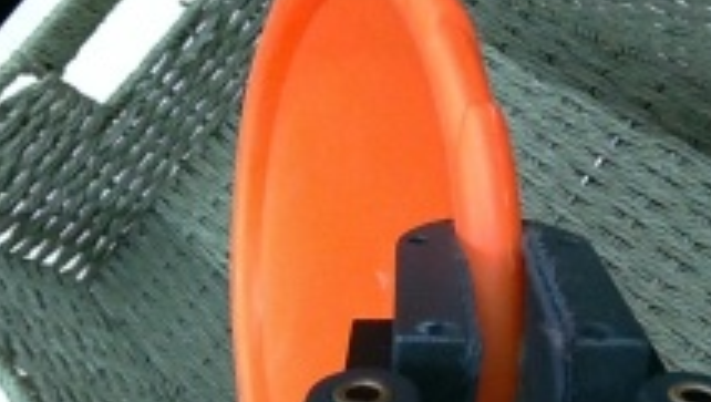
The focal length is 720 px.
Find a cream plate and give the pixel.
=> There isn't a cream plate in this view.
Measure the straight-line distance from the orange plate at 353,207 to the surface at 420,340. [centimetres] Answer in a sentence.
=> It's about 12.8 cm.
